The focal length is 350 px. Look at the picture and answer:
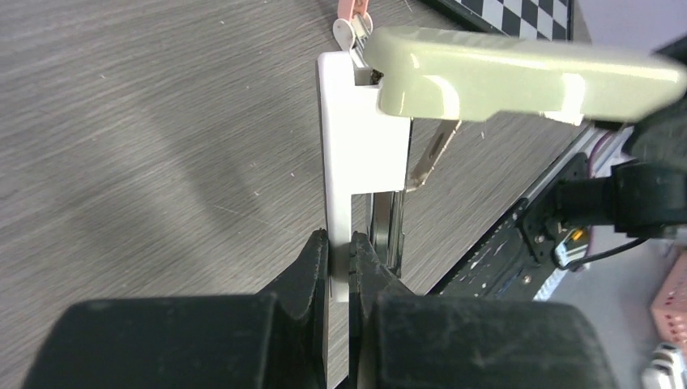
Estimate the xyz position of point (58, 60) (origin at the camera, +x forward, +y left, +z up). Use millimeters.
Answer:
(218, 179, 86)

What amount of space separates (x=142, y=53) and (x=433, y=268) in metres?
0.314

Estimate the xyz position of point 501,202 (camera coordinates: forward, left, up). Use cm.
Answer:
(42.6, -19.3, -0.7)

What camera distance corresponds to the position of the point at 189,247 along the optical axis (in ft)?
0.812

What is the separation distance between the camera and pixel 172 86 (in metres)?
0.250

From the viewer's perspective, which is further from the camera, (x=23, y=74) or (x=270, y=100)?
(x=270, y=100)

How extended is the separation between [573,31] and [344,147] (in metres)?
0.573

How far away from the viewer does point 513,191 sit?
0.440m

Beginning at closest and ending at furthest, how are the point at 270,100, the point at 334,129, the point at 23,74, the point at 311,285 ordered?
the point at 311,285
the point at 334,129
the point at 23,74
the point at 270,100

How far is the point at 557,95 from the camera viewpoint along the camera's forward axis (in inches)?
4.01

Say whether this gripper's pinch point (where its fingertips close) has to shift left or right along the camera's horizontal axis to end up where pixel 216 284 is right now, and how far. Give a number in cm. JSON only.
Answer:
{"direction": "left", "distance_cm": 9.0}

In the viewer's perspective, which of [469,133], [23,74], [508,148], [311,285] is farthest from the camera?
[508,148]

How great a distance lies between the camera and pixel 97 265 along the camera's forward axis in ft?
0.720

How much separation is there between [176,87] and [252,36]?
77mm

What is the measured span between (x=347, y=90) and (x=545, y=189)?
454 millimetres

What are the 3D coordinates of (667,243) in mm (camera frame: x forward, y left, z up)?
(667, -624, -90)

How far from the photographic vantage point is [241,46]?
0.278m

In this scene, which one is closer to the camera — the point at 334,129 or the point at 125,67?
the point at 334,129

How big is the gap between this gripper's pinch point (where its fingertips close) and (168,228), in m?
0.150

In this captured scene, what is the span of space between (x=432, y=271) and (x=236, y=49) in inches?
10.83

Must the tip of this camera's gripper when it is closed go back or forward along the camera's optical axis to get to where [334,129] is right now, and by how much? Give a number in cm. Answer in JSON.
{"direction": "back", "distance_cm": 4.3}

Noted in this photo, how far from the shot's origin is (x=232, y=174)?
0.267 metres

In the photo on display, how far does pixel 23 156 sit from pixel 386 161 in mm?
224

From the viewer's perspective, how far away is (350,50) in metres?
0.320

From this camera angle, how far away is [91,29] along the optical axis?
8.97 inches

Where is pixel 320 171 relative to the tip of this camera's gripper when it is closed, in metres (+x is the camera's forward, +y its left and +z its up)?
(0.156, 0.017, 0.040)
